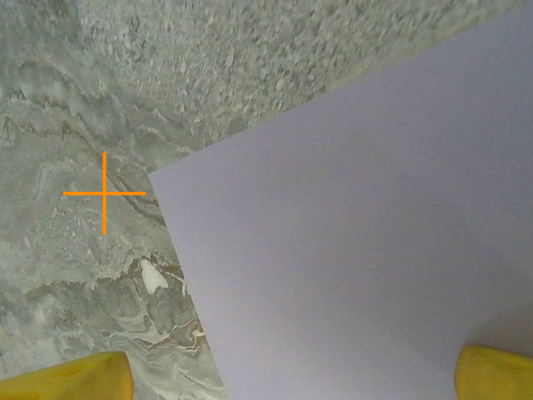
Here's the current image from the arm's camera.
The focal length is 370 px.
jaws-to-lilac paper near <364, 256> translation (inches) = right 0.8, up 0.8 and forward 0.8
